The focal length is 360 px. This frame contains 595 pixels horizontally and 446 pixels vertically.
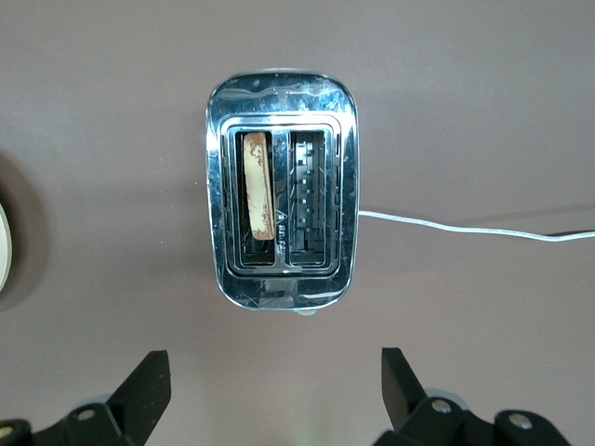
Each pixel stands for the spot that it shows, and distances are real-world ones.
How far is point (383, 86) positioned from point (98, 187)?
0.45 m

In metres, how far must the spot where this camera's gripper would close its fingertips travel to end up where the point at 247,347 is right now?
0.47

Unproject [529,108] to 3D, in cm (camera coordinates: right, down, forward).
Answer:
(32.9, -16.7, 51.1)

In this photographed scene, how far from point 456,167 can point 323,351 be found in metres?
0.36

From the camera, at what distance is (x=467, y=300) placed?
1.903ft

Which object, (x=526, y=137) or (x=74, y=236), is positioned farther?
(x=74, y=236)

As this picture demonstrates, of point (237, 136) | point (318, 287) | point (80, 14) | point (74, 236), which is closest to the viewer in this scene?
point (237, 136)

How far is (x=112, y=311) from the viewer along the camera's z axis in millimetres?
590

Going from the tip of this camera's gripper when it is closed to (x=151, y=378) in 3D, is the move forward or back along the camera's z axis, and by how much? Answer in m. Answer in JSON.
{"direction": "back", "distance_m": 0.032}

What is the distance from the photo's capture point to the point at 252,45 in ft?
1.62

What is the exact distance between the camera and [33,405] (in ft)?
2.08

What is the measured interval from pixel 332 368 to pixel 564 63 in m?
0.58

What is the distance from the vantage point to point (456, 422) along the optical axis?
0.319ft

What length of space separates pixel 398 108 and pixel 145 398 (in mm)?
489

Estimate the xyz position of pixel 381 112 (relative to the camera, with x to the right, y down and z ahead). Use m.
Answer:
(0.117, -0.160, 0.514)

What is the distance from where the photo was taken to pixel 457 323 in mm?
590

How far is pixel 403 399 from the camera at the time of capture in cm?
11.6

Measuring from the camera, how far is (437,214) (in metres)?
0.55

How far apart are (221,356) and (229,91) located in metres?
0.45

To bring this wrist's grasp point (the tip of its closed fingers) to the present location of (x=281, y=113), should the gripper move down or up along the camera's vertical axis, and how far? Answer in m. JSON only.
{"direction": "up", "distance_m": 0.164}

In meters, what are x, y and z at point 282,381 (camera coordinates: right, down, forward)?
(-0.031, 0.271, 0.619)

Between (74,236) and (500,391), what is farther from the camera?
(500,391)

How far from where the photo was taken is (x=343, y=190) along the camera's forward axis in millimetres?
362

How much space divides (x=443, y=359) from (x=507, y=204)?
27.5 centimetres

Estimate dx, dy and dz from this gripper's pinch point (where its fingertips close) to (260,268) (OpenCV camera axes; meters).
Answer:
(-0.031, -0.012, 0.221)

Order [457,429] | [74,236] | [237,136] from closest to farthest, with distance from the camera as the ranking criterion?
[457,429] → [237,136] → [74,236]

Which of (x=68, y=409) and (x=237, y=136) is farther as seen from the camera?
(x=68, y=409)
